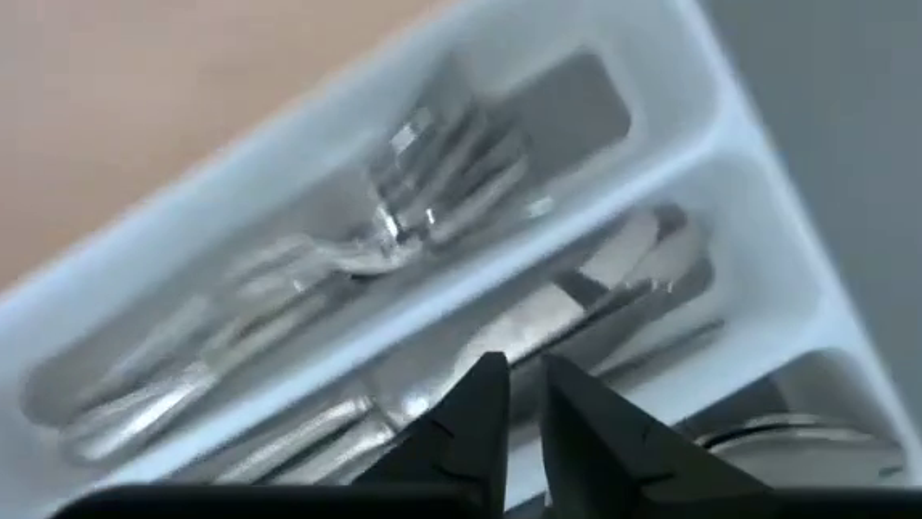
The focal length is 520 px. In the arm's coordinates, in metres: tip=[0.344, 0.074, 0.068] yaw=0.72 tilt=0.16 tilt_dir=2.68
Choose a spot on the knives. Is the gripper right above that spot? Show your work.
Knives: at (561, 325)
Going straight down, the gripper lands at: (523, 300)
Offset right in the picture ~ 0.013 m
Offset up in the picture ~ -0.008 m
Picture right, in the arm's axes = (cos(yaw), sin(yaw)) = (cos(0.72), sin(0.72)) = (0.752, 0.659)
Picture up, in the arm's axes = (-sin(yaw), cos(yaw)) = (-0.659, 0.752)
Move = offset right * picture right + offset up * picture up = 0.013 * (0.752, 0.659) + (-0.008) * (-0.659, 0.752) = (0.015, 0.003) m
Target = tip + move = (0.344, 0.074) + (0.015, 0.003) = (0.359, 0.077) m
Distance to move = sqrt(0.015**2 + 0.003**2) = 0.015 m
Lined up (within 0.02 m)? 0.015 < 0.02, so yes
